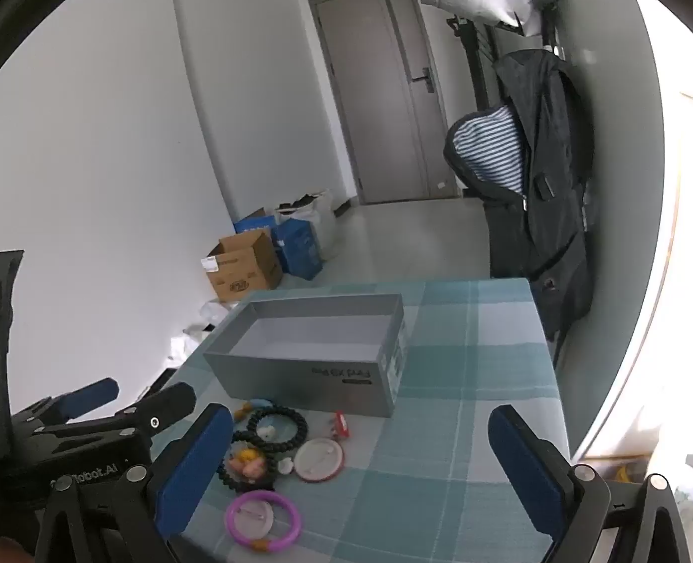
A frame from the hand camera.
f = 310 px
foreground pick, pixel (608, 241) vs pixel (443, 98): pixel (608, 241)
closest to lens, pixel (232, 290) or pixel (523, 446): pixel (523, 446)
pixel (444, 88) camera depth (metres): 1.92
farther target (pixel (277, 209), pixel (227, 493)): pixel (277, 209)
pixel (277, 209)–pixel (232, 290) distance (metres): 0.58
